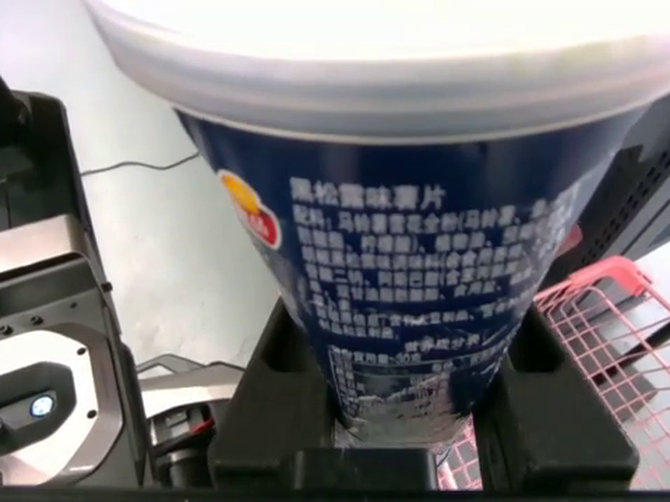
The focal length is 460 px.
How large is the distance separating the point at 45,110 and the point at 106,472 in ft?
1.355

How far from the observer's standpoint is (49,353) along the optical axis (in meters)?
0.406

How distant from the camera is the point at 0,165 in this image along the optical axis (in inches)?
19.45

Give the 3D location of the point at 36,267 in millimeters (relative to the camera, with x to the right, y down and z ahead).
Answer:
(-268, 14, 425)

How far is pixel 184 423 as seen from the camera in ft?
3.052

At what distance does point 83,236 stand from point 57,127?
0.166 m

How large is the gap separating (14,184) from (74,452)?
0.927 ft

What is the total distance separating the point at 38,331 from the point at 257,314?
86.3 cm

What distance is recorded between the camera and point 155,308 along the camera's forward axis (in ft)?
4.380

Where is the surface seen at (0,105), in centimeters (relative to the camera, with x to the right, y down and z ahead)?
(-33.4, -14.6, 47.4)

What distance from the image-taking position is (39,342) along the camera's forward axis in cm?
41.1

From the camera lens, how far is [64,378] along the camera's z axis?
0.400 meters

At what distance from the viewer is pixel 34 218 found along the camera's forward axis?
46.3 cm

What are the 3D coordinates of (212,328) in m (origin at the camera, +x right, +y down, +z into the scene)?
(-0.333, 0.212, 1.275)

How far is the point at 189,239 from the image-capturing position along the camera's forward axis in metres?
1.424

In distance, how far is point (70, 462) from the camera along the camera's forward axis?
0.361 metres

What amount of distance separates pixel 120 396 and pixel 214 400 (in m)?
0.561
